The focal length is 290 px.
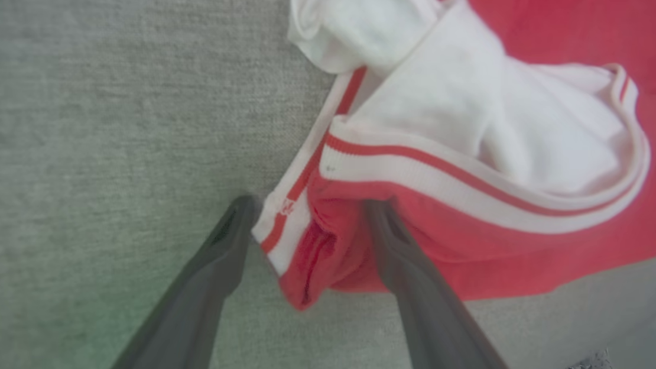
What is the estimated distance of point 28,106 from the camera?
0.071 meters

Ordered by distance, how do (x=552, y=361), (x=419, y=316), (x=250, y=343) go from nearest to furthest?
(x=419, y=316) < (x=250, y=343) < (x=552, y=361)

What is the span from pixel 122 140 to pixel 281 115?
46 millimetres

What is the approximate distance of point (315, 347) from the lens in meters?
0.121

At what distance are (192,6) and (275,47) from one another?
2.5 centimetres

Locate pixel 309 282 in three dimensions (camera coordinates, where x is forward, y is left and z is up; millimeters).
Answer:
(101, 6, -34)

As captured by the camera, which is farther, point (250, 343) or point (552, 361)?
point (552, 361)

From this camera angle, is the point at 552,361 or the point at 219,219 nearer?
the point at 219,219

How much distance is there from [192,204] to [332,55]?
0.210 feet

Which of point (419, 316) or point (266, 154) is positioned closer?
point (419, 316)

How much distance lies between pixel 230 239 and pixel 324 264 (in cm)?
3.5

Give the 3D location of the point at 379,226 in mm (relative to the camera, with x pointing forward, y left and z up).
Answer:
(87, -15, -13)

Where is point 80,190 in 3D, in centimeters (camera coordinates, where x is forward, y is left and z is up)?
(7.8, 7.0, -0.2)

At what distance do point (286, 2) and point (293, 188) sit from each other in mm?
58

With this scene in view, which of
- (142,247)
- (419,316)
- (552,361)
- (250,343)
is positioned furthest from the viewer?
(552,361)

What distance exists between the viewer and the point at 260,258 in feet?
0.334

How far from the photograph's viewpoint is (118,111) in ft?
0.256

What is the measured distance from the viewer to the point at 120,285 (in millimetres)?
87

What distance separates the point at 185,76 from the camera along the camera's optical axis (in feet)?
0.269

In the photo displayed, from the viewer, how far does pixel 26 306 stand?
79 millimetres

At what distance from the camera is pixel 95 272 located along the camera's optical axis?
84 mm

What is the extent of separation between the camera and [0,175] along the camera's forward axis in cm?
7.1

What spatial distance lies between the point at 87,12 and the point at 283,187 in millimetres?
72
